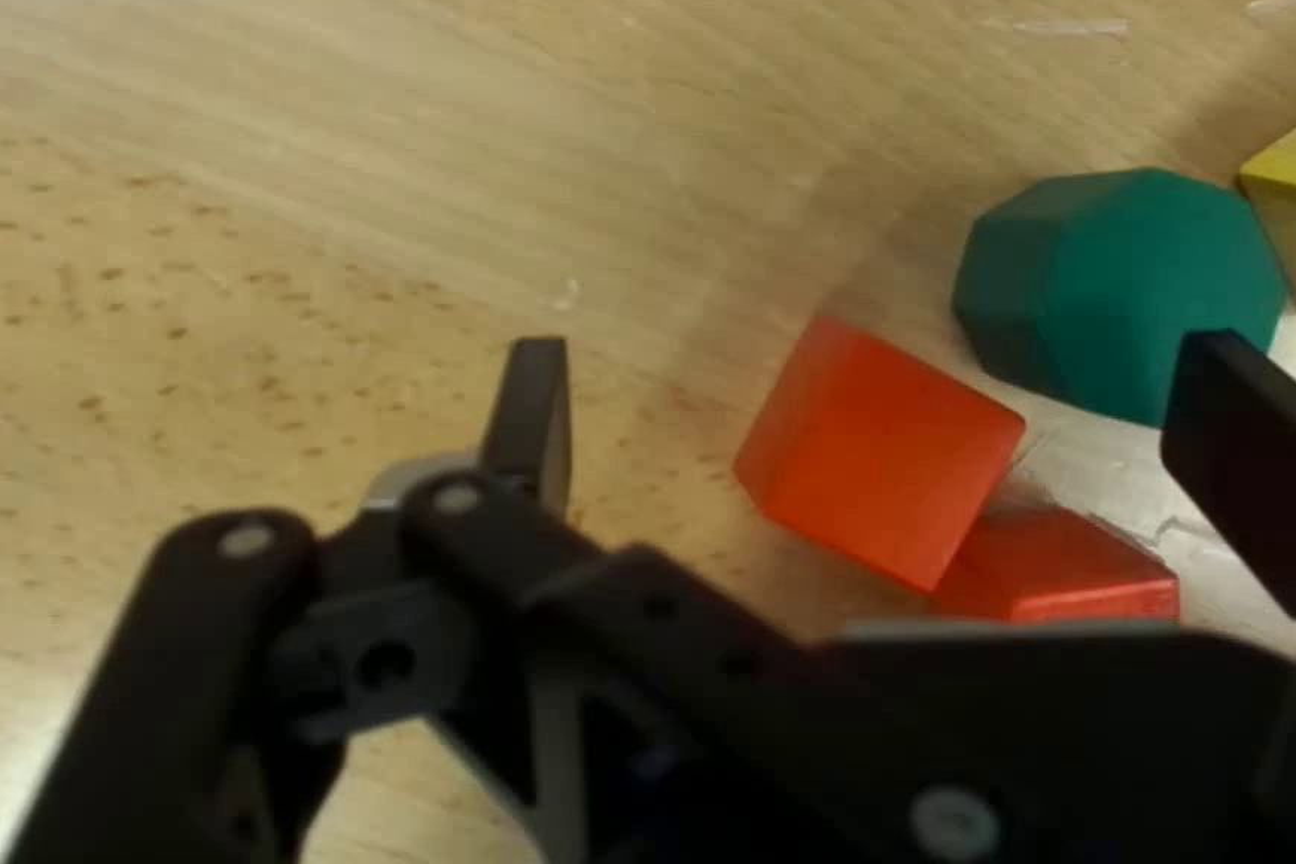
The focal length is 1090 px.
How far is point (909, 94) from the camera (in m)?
0.19
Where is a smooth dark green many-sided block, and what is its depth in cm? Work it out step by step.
Pixel: (1116, 262)
Endpoints: (970, 240), (1272, 337)
Span in the image = √((1272 - 970)² + (337 - 240)²) = 317 px
Physical span ≈ 5.0 cm
Distance from the camera = focal length · physical span / span in the image = 1090 · 5.0 / 317 = 17.2 cm
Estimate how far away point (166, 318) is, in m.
0.18
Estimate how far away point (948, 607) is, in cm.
18.4
